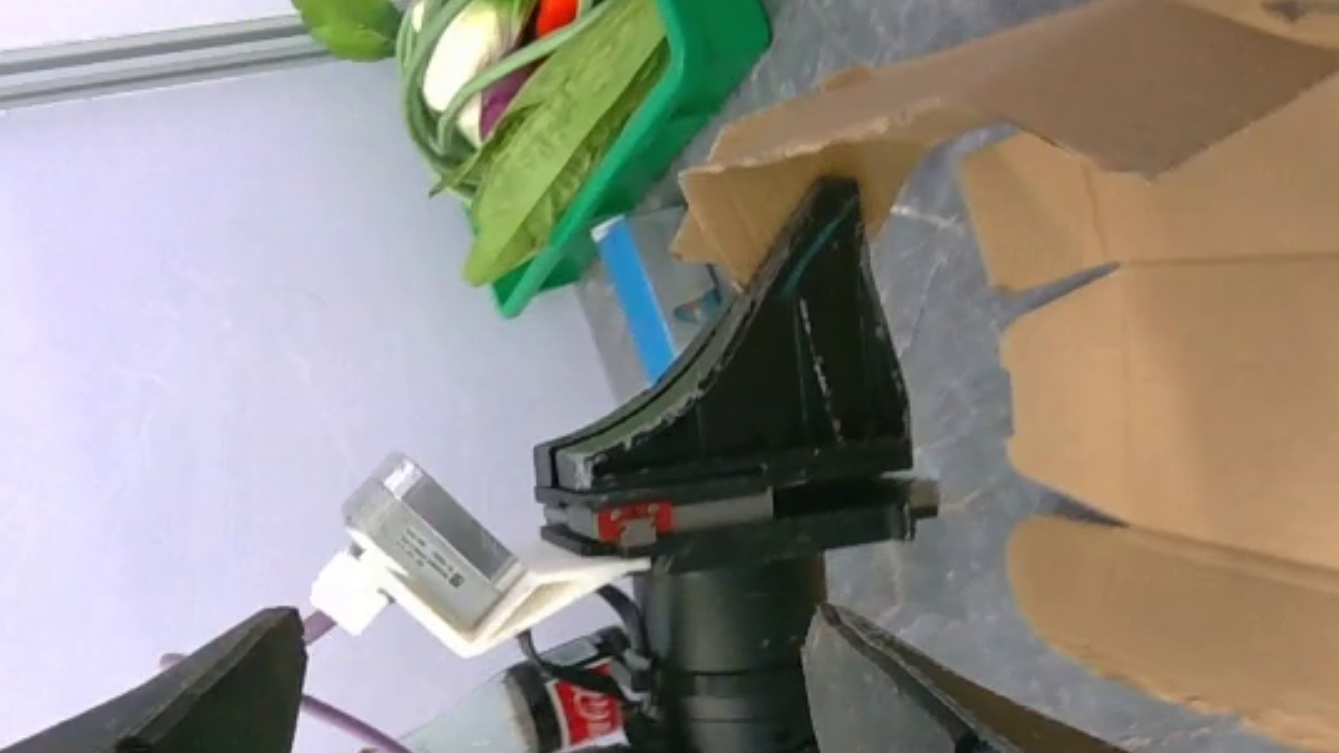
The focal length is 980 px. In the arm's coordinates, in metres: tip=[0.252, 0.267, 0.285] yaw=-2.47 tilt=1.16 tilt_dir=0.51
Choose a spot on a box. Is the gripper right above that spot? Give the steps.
Box: at (1250, 539)
Spot straight below the gripper: right of the image
Offset right in the image: about -0.032 m
Offset up in the image: about -0.115 m
Image right, in the arm's axes = (cos(yaw), sin(yaw)) = (cos(-2.47), sin(-2.47)) = (-0.783, -0.622)
Image up, in the arm's axes = (-sin(yaw), cos(yaw)) = (0.622, -0.783)
Move = offset right * image right + offset up * image up = -0.032 * (-0.783, -0.622) + (-0.115) * (0.622, -0.783) = (-0.046, 0.110) m
Target = tip + move = (0.252, 0.267) + (-0.046, 0.110) = (0.206, 0.377) m
Length of the move = sqrt((-0.046)^2 + 0.110^2) = 0.119 m
Lined up (within 0.02 m)? 0.119 >= 0.02, so no
